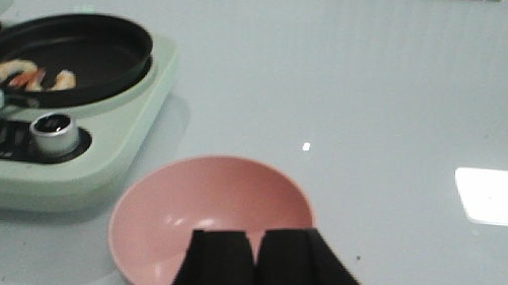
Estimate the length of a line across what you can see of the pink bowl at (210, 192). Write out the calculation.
Physical size ≈ 14.1 cm
Edge pixels: (112, 254), (286, 177)
Size in pixels = sqrt((286 - 112)^2 + (254 - 177)^2) = 190 px
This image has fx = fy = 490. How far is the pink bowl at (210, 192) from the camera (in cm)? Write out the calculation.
Distance = focal length * physical size / size in pixels = 490 * 14.1 / 190 = 36.4 cm
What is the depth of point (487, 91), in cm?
60.5
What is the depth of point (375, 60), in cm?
66.9
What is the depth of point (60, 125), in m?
0.39
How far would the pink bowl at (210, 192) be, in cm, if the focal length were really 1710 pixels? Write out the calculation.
Distance = focal length * physical size / size in pixels = 1710 * 14.1 / 190 = 126.9 cm
